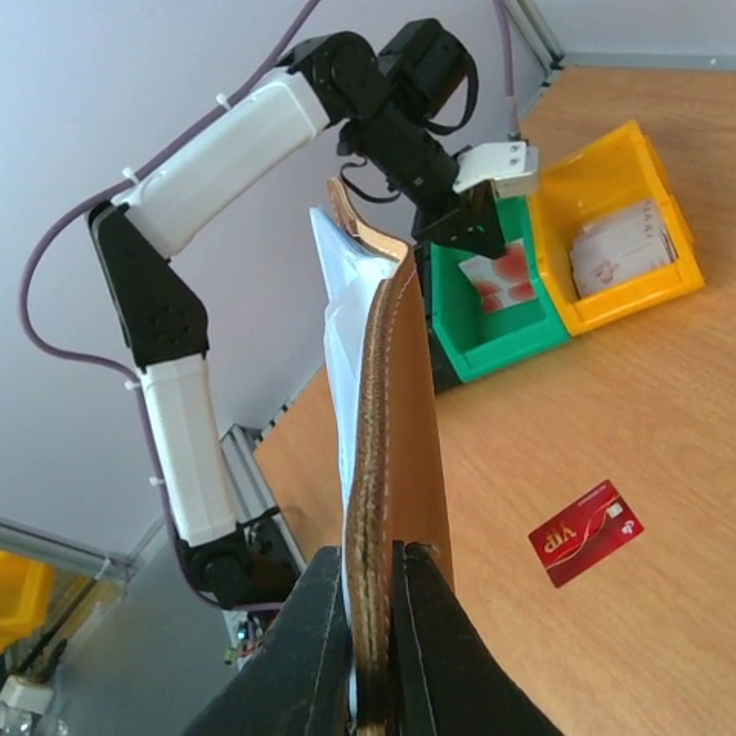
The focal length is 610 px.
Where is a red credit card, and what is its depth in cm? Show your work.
Pixel: (598, 522)
Endpoints: (541, 560), (626, 504)
Size in pixels = sqrt((626 - 541)**2 + (560 - 504)**2) = 102 px
Actual size ~ 8.3 cm
Distance = focal length * actual size / size in pixels = 610 * 8.3 / 102 = 49.6 cm
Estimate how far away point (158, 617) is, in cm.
82.9
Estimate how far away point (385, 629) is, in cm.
7.2
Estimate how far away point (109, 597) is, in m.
0.942
